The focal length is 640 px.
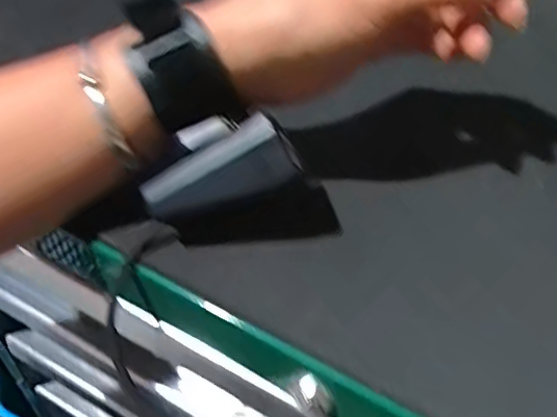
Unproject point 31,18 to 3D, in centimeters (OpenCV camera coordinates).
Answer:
(-16.8, -12.9, 44.1)

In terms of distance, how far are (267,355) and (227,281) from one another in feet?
0.13

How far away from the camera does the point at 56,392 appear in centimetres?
65.5

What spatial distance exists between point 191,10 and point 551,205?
213 mm

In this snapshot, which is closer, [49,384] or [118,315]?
[118,315]

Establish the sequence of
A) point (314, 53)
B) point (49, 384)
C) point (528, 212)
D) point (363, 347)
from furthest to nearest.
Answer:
point (49, 384) → point (528, 212) → point (363, 347) → point (314, 53)

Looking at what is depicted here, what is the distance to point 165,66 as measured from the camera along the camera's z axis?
26.7 centimetres

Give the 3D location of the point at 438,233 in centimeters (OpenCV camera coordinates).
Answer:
(7.9, 1.2, 31.6)

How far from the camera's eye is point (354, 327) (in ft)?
0.99

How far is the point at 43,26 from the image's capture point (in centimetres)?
46.9

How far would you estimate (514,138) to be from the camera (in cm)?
37.0

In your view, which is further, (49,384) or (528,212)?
(49,384)

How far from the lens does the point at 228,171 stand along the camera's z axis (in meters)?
0.28

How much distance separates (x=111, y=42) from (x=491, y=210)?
204 mm

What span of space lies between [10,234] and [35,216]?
0.02m

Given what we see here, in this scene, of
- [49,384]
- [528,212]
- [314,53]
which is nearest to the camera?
[314,53]

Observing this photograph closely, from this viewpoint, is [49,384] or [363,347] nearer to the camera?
[363,347]

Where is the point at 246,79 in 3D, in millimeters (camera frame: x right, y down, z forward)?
(-14, -55, 275)

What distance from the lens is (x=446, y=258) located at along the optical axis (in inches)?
12.36

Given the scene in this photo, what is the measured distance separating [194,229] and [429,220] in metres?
0.12

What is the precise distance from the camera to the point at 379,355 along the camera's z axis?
0.983ft

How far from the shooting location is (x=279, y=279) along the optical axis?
0.30m

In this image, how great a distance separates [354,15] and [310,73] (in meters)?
0.03
